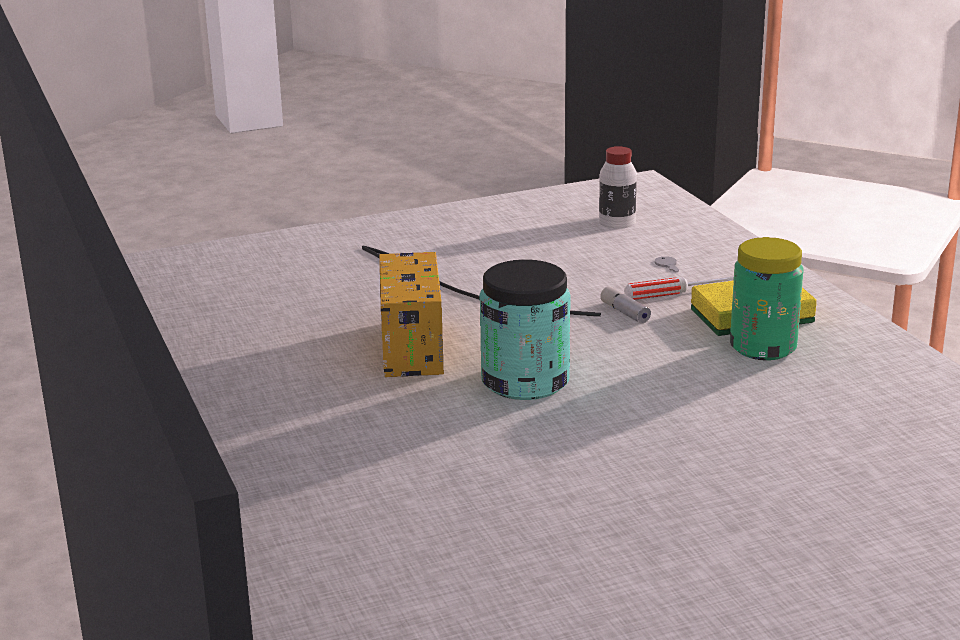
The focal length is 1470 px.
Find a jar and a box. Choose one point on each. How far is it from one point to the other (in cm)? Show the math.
Jar: at (766, 298), depth ≈ 141.3 cm
Box: at (411, 314), depth ≈ 140.2 cm
Offset in the image plane ≈ 34.1 cm
Depth offset = 141.3 - 140.2 = 1.1 cm
Distance = √(offset in the image plane² + depth offset²) = √(34.1² + 1.1²) = 34.1 cm
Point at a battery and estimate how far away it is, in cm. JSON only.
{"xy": [625, 304], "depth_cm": 153.7}
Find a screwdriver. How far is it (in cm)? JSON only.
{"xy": [664, 287], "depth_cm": 158.1}
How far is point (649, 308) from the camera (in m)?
1.563
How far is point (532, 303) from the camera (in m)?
1.338
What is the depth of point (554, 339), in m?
1.359
